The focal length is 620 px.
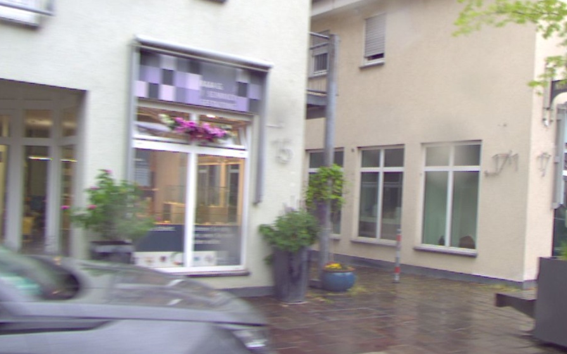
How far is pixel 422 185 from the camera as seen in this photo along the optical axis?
41.1 ft

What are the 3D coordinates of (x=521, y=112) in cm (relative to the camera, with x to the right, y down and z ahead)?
(408, -105, 1064)

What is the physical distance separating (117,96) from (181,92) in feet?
2.71

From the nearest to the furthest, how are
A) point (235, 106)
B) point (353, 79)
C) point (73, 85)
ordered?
point (73, 85), point (235, 106), point (353, 79)

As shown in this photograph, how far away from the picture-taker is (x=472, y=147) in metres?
11.6

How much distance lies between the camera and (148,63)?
24.6 feet

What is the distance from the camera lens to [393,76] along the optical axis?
13134 millimetres

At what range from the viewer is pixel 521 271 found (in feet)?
34.5

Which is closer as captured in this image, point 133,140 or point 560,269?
point 560,269

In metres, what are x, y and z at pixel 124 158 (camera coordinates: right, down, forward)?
(-1.82, -0.20, 7.24)

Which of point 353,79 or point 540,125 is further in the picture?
point 353,79

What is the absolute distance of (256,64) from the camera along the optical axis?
823cm

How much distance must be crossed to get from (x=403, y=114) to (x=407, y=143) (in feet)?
1.97

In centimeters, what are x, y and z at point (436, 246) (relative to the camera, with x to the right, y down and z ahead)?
(295, 129, 1188)

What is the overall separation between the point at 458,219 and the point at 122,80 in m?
7.52

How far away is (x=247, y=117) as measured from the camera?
27.7 feet

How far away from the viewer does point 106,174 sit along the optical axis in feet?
23.1

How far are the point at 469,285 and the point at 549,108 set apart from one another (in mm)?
3343

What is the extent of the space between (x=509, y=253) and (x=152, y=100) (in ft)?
21.8

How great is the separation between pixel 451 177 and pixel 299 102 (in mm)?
4559

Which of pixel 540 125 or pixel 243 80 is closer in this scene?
pixel 243 80

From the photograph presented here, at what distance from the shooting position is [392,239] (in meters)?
10.8

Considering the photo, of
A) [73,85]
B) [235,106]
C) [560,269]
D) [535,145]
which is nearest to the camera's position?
[560,269]
